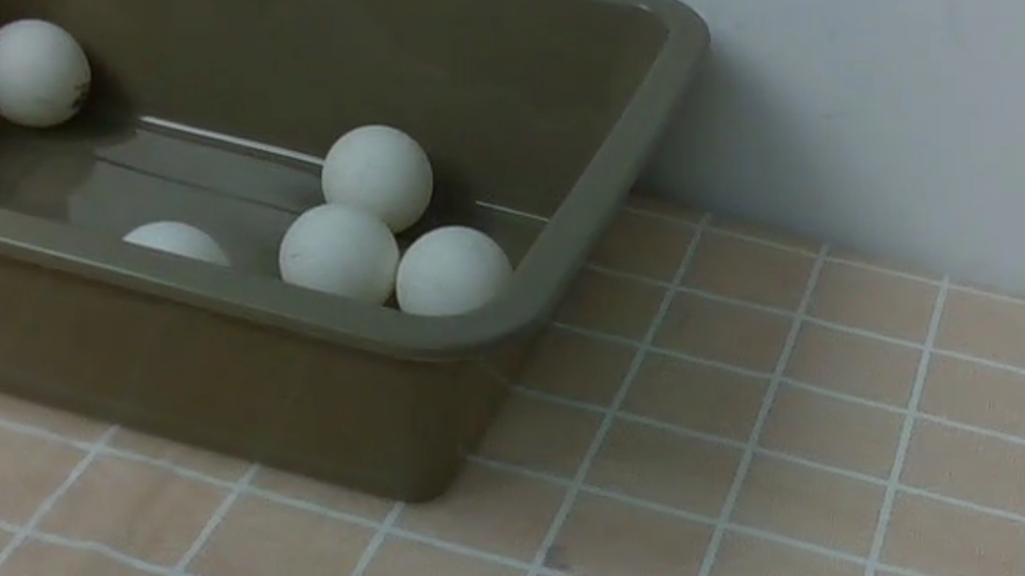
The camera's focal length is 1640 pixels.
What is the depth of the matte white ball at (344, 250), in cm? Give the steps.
Actual span ≈ 3.8 cm
Edge pixels: (286, 236), (397, 264)
Span in the image = sqrt((397 - 286)^2 + (264 - 236)^2) = 114 px
Depth = focal length * actual span / span in the image = 1640 * 3.8 / 114 = 54.7 cm
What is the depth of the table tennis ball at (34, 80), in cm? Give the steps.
Actual span ≈ 4.0 cm
Edge pixels: (34, 20), (34, 126)
Span in the image = 126 - 20 = 106 px
Depth = focal length * actual span / span in the image = 1640 * 4.0 / 106 = 61.9 cm
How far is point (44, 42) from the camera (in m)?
0.633
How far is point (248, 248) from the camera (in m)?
0.603
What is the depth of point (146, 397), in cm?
49.9
